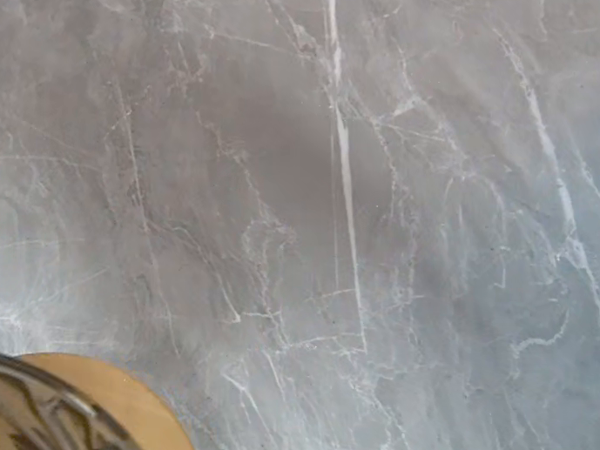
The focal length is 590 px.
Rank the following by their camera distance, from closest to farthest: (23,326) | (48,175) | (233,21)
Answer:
(23,326) → (48,175) → (233,21)

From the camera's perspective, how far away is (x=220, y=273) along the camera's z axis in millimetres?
315

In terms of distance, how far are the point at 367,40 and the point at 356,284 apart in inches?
5.58

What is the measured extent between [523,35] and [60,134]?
0.284 m

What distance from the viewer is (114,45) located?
0.347 m

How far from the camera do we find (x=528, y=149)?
1.195 ft

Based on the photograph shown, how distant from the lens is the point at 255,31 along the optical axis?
362mm

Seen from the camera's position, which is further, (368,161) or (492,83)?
(492,83)

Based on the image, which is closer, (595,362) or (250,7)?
(595,362)

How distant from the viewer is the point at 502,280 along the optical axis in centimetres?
33.7

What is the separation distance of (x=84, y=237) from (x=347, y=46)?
0.612ft

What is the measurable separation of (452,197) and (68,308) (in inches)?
8.70

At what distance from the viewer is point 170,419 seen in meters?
0.176

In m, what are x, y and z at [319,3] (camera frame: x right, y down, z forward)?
(0.009, -0.124, 0.374)

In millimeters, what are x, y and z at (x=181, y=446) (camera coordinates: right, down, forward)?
(-37, 64, 174)

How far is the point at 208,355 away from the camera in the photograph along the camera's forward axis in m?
0.301

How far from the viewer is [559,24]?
1.291 ft

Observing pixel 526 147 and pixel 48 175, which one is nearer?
pixel 48 175

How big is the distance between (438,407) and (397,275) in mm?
70

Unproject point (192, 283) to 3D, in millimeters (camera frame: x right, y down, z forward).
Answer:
(-59, 30, 311)

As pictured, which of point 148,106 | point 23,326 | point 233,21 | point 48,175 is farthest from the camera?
point 233,21

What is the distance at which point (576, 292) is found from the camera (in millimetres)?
341

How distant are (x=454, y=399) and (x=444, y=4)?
0.738ft
